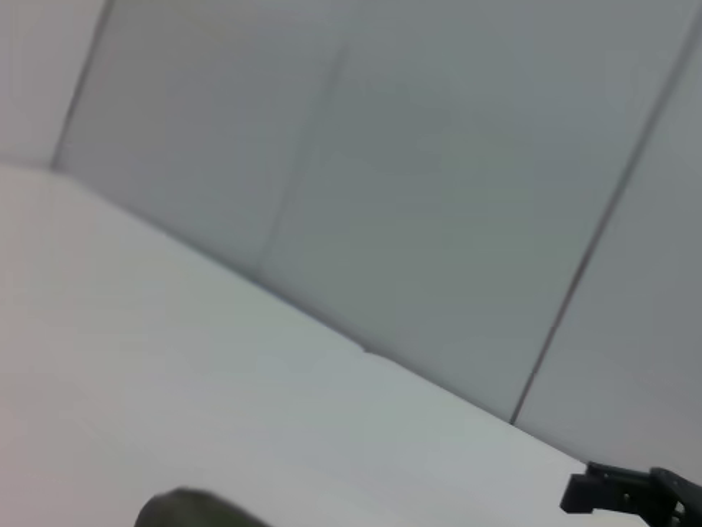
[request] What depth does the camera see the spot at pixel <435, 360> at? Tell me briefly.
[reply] The range from the camera to the spot at pixel <435, 360> is 101.5 cm.
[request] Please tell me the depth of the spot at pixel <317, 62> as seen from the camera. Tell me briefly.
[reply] Seen from the camera, the spot at pixel <317, 62> lies at a depth of 109.0 cm.
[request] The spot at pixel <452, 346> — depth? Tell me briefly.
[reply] Looking through the camera, the spot at pixel <452, 346> is about 100.4 cm away.
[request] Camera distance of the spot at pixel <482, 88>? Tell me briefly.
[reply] The range from the camera to the spot at pixel <482, 88> is 98.8 cm.
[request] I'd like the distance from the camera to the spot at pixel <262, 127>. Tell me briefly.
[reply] The spot at pixel <262, 127> sits 112.8 cm from the camera.
